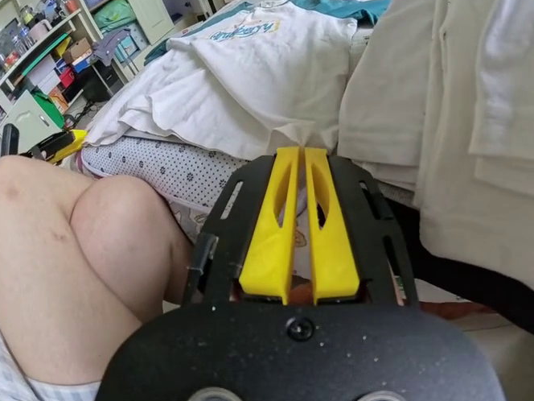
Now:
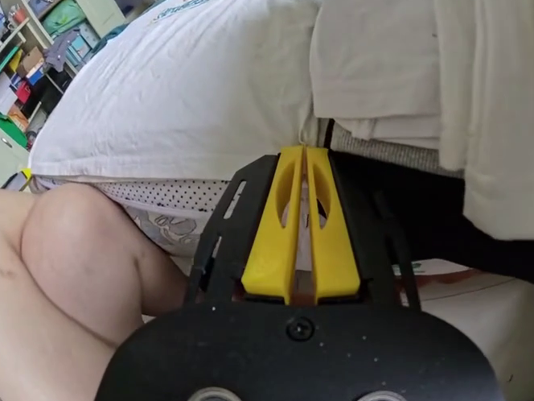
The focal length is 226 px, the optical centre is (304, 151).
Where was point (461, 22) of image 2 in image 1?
[441, 106]
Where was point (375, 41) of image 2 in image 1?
[386, 108]
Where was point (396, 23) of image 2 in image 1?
[402, 97]
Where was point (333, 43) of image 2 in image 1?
[356, 104]
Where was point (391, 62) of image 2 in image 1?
[394, 125]
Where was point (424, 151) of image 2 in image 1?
[407, 192]
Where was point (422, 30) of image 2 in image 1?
[418, 105]
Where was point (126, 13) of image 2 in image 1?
[175, 20]
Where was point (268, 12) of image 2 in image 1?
[307, 56]
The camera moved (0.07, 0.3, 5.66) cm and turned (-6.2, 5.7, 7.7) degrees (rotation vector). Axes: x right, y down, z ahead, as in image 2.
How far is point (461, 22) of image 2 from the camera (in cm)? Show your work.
Same point in image 1: (441, 106)
Lens distortion: too large to triangulate
Depth by eye ≈ 7.7 cm
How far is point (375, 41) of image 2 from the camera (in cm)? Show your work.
Same point in image 1: (386, 108)
Lens distortion: too large to triangulate
Depth by eye ≈ 12.4 cm
